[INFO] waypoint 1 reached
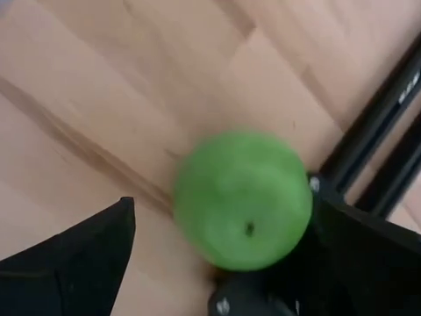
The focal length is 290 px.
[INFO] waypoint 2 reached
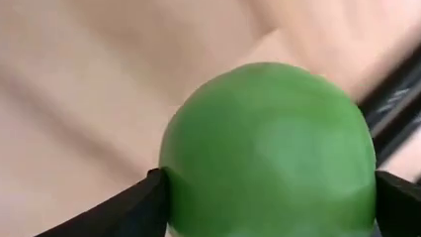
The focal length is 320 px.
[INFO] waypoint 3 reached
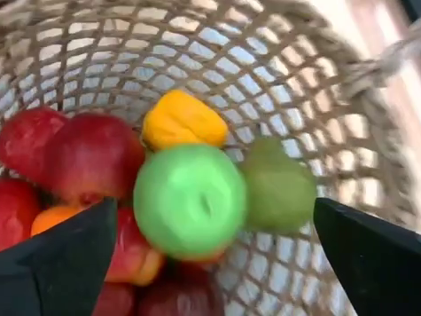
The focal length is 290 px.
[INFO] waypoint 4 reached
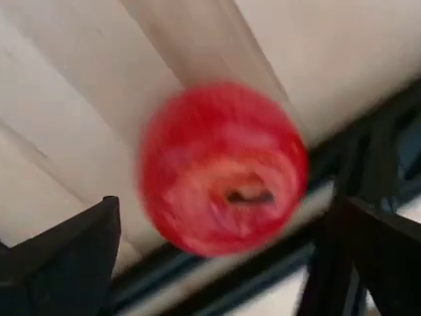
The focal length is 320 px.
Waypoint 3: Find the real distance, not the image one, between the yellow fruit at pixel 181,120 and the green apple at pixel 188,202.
Close to 87 mm.
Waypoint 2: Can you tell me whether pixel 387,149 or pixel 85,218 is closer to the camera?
That would be pixel 85,218.
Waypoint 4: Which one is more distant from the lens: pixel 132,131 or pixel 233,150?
Pixel 132,131 is more distant.
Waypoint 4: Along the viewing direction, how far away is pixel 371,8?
169 mm, roughly.
